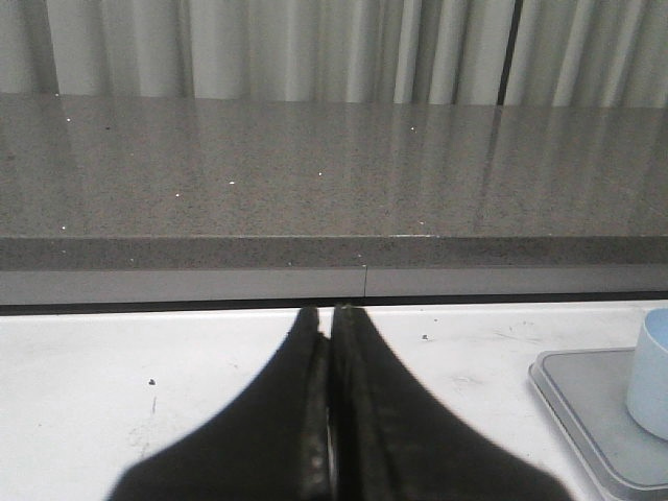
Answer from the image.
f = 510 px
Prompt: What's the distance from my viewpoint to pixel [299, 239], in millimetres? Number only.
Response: 551

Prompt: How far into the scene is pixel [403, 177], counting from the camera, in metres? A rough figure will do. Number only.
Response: 0.72

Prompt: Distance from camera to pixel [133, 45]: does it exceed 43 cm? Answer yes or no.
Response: yes

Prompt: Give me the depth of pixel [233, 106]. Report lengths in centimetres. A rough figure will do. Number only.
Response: 104

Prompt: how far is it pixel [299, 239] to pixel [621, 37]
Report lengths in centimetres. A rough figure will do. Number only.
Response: 95

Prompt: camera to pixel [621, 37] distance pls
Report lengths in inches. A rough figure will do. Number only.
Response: 43

